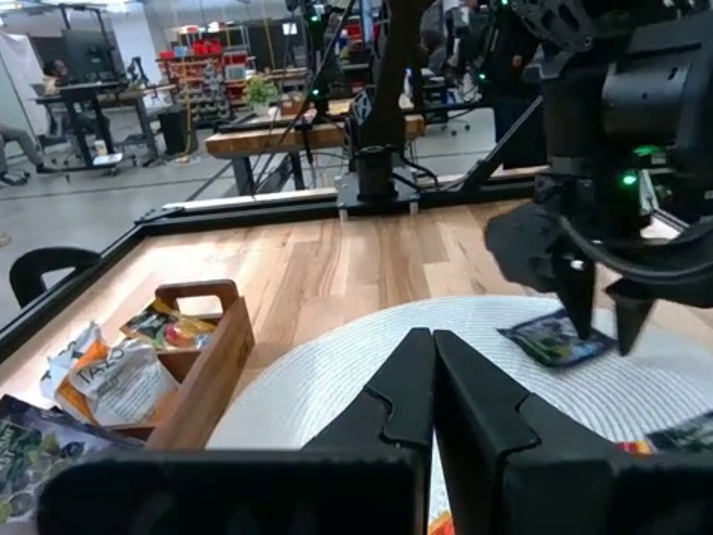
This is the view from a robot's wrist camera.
Prompt: What distance is there between the spot at (395, 112) and the tray at (214, 357), in centimetres? Roughly is fine.
Response: 44 cm

Prompt: What distance is there between the spot at (103, 23) and the spot at (630, 58), in centimetres? Roughly is fine.
Response: 491 cm

Prompt: What distance is there between the spot at (28, 425) and the spot at (528, 317), in centimetres? Roughly is fine.
Response: 36 cm

Prompt: What distance is there between the spot at (507, 176) and the spot at (244, 253), in centimetres? Roughly is fine.
Response: 43 cm

Prompt: From where the camera stands, is the spot at (528, 317) or the tray at (214, 357) closer?
Response: The tray at (214, 357)

Prompt: depth from camera for the spot at (244, 253)
(Unit: centimetres) Roughly is fine.
Response: 67 cm

